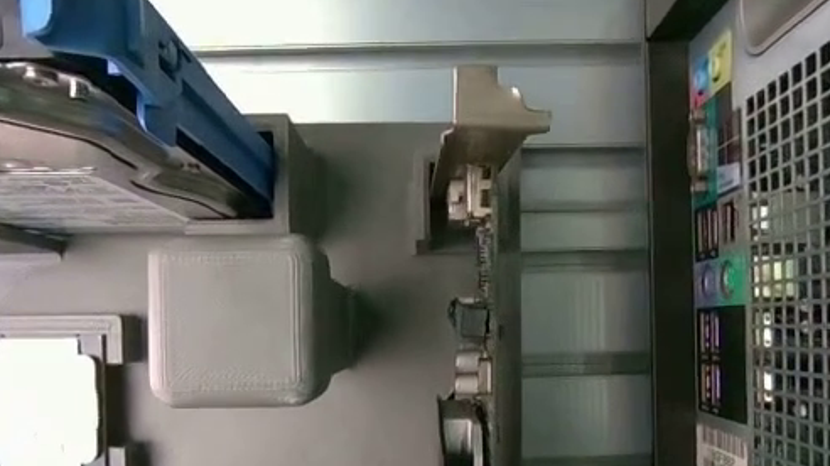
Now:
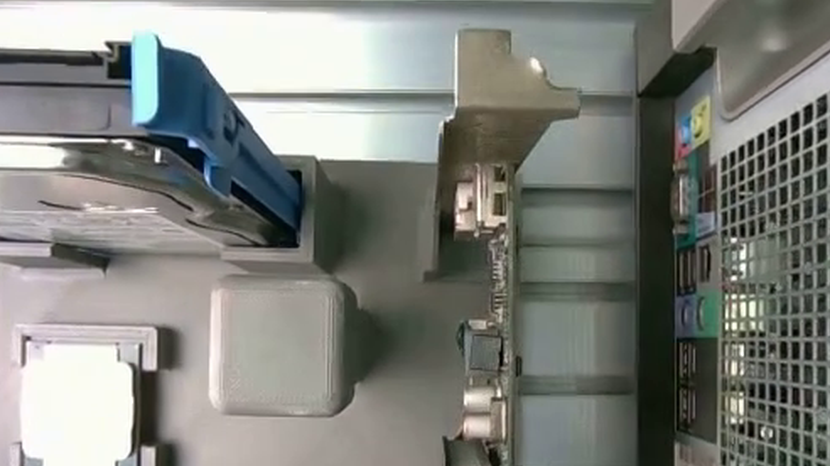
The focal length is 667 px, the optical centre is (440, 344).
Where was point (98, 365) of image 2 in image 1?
[57, 359]
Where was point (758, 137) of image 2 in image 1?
[793, 69]
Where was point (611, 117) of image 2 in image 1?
[617, 66]
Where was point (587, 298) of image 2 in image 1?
[595, 267]
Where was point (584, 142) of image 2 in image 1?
[588, 95]
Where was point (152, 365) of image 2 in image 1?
[117, 357]
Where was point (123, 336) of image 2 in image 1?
[84, 327]
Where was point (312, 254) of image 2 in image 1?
[288, 225]
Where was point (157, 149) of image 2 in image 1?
[71, 78]
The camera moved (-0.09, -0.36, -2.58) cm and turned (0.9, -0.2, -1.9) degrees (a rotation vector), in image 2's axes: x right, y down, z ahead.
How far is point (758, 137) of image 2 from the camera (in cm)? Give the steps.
Same point in image 1: (793, 69)
Lens distortion: small
Corrected for the turn = (793, 69) rotated by (-0.9, 0.2, 1.9) degrees = (803, 92)
Disparity in x = 803 − 758 = 45 px
Pixels from centre = 803 − 440 = 363 px
Depth = (focal length × move right − pixels from centre × move ahead) / disparity = (667 × (-0.09) − 363 × (-2.58)) / 45 = (-60.03 − (-936.54)) / 45 = 876.51 / 45 = 19.5 cm
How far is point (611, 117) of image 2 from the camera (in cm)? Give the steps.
Same point in image 1: (617, 66)
Lens distortion: small
Corrected for the turn = (617, 66) rotated by (-0.9, 0.2, 1.9) degrees = (627, 84)
Disparity in y = 84 − 117 = -33 px
Pixels from centre = 84 − 344 = -260 px
Depth = (focal length × move down − pixels from centre × move ahead) / disparity = (667 × (-0.36) − (-260) × (-2.58)) / (-33) = (-240.12 − 670.8) / (-33) = -910.92 / (-33) = 27.6 cm
